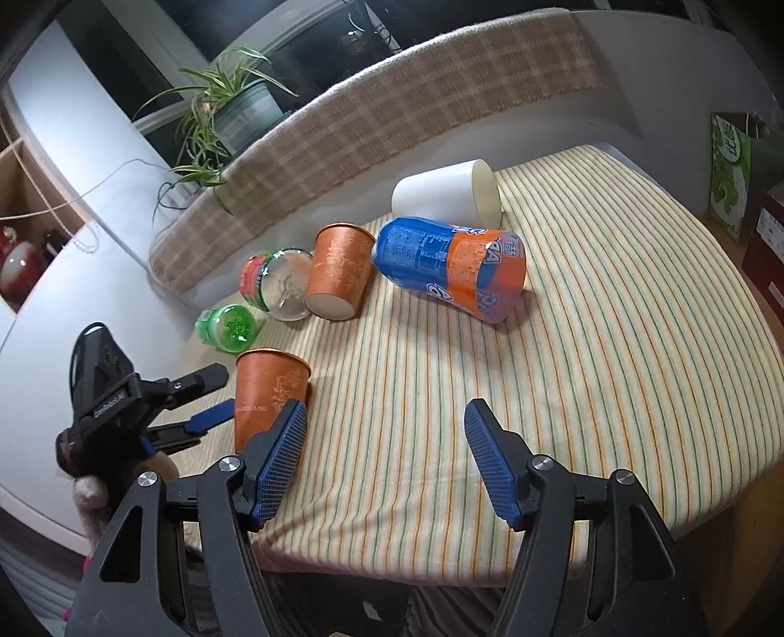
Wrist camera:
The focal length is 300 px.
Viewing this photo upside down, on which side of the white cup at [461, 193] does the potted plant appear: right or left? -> right
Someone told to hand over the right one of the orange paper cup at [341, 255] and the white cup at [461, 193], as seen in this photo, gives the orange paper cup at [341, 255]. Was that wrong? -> yes
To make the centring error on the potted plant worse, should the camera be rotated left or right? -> right
